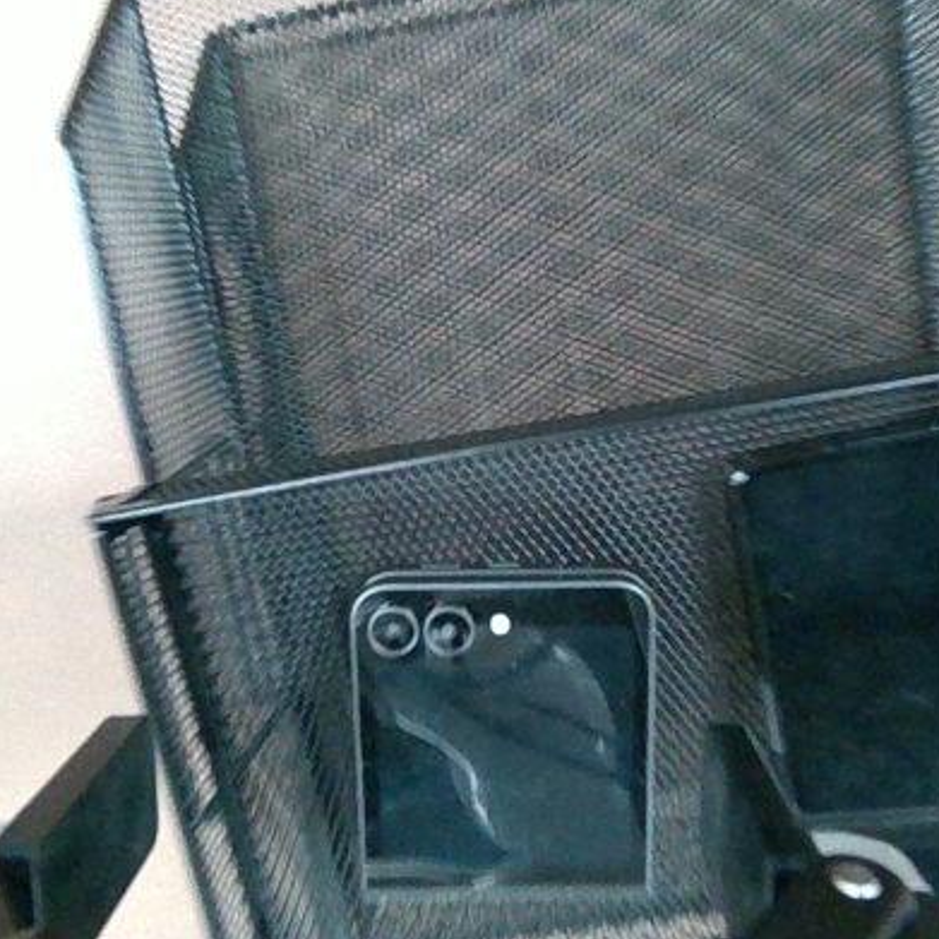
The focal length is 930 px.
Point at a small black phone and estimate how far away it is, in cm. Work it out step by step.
Pixel: (500, 728)
Endpoints: (359, 733), (647, 733)
Size in pixels = 647 - 359 = 288 px
True size ~ 7.0 cm
Depth = focal length * true size / size in pixels = 930 * 7.0 / 288 = 22.6 cm
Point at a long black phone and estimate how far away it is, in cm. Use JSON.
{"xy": [906, 608], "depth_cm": 21.6}
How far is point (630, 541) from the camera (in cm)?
22.1
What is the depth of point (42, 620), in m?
0.37
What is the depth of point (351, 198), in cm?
33.8
